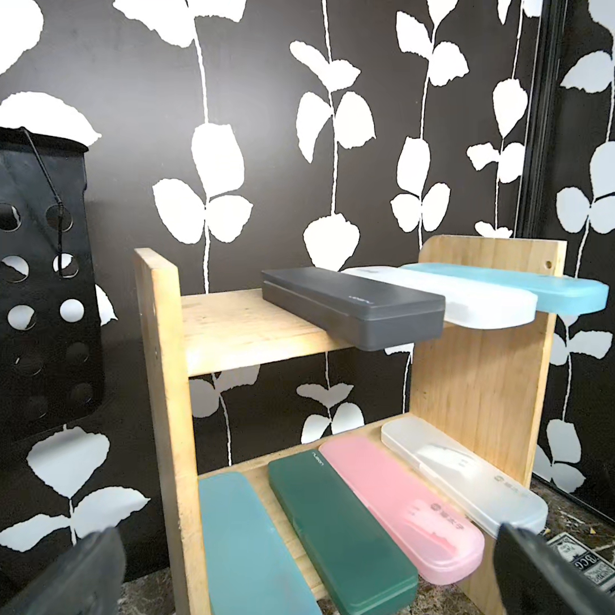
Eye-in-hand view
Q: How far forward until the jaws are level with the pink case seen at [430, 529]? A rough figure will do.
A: Roughly 18 centimeters
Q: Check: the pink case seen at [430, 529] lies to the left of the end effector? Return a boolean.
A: False
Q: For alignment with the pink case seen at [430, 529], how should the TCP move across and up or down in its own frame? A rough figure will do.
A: Right: 12 centimeters, down: 24 centimeters
